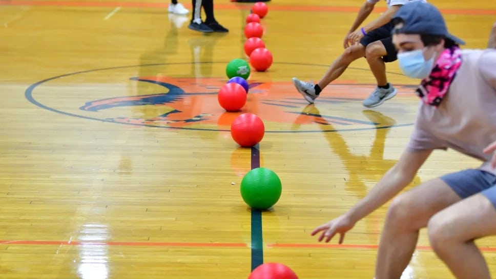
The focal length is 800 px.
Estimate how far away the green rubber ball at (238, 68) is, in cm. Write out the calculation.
Opposite edges: (225, 68), (250, 68)
Actual size ≈ 25.8 cm
Apparent size = 250 - 225 = 25 px
Depth = focal length * actual size / apparent size = 800 * 25.8 / 25 = 825.6 cm
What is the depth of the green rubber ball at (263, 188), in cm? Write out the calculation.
Opposite edges: (260, 167), (260, 209)
Actual size ≈ 24.2 cm
Apparent size = 209 - 167 = 42 px
Depth = focal length * actual size / apparent size = 800 * 24.2 / 42 = 461.0 cm
